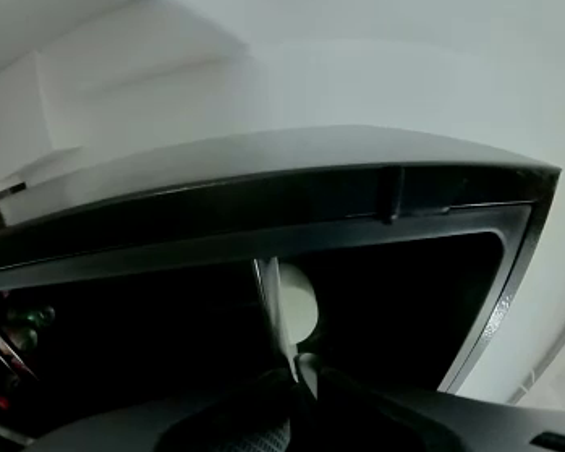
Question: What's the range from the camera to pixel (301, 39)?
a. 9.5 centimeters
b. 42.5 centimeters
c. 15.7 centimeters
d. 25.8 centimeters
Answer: b

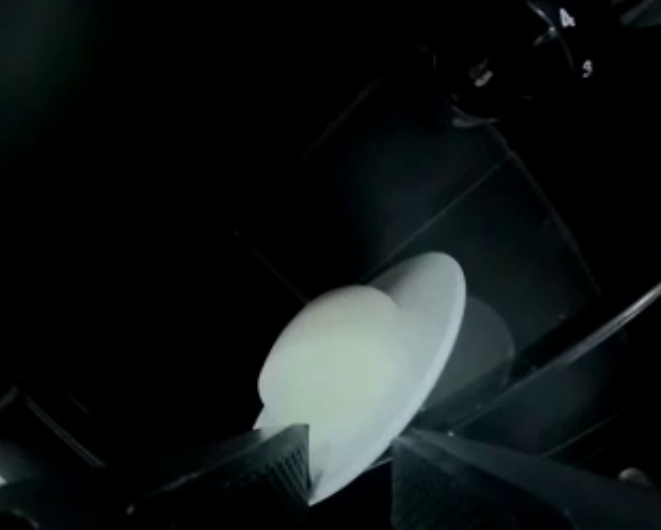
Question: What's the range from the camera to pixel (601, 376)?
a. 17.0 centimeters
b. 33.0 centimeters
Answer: b

